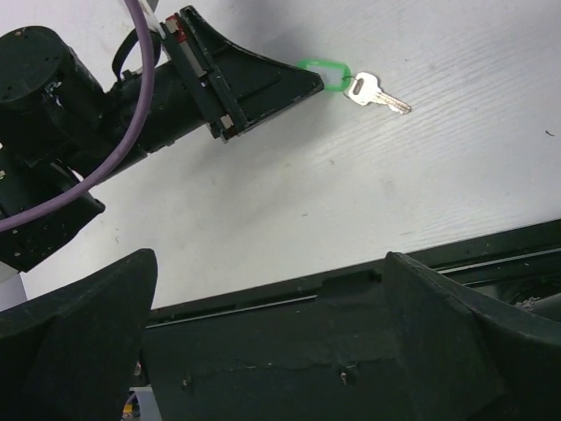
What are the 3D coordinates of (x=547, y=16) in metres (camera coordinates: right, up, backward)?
(0.168, 0.122, -0.245)

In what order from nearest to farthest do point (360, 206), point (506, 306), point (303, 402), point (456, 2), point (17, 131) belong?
point (506, 306), point (17, 131), point (456, 2), point (360, 206), point (303, 402)

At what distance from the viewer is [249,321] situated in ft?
1.444

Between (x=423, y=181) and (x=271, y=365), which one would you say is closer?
(x=423, y=181)

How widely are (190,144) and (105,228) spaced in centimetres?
22.6

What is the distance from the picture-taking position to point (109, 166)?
0.823 feet

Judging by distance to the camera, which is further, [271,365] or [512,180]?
[271,365]

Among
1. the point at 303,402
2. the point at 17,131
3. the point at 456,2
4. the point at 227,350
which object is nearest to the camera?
the point at 17,131

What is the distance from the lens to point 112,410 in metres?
0.108

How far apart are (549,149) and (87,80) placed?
0.300m

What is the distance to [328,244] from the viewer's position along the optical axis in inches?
14.32

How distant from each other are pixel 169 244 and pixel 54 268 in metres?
0.326

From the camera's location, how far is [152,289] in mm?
141

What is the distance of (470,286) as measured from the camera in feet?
0.974

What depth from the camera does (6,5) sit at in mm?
626

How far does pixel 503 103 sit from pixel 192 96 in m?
0.217

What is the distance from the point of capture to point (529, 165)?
0.264 metres

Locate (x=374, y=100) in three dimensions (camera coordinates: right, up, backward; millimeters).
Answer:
(76, 88, -315)

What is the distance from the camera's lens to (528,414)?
2.63 inches

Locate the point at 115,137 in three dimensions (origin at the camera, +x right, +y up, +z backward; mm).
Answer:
(-116, 51, -274)

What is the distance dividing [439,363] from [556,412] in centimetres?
3.9

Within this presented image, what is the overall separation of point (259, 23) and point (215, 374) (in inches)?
15.84

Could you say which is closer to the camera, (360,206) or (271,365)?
(360,206)
